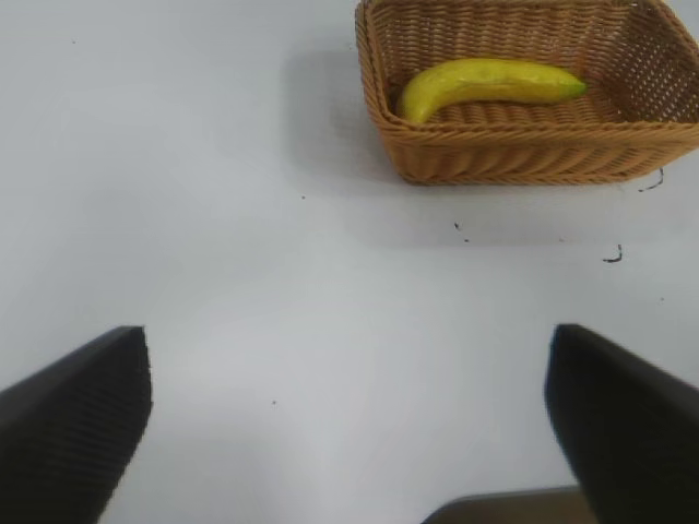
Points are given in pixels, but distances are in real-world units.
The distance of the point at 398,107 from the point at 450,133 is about 12.0 cm.
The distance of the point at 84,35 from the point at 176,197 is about 23.3 cm.
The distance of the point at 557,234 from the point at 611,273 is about 4.6 cm.
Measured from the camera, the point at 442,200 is 43.9 cm away.
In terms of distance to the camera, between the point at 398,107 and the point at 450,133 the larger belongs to the point at 398,107.
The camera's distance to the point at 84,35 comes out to 54.3 cm.
